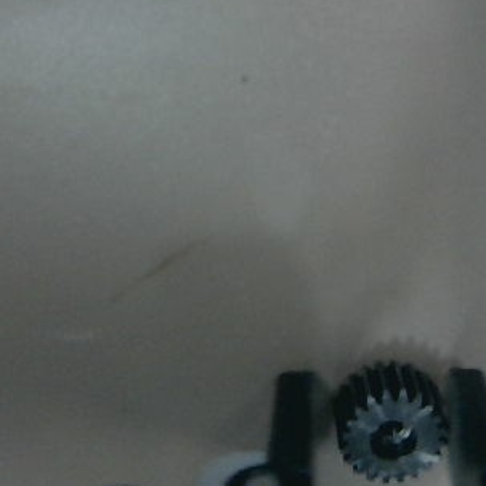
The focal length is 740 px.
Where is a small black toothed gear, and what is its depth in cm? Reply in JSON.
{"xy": [390, 417], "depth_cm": 14.9}
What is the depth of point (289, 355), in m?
0.154
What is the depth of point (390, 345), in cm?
15.5
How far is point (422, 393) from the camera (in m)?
0.153
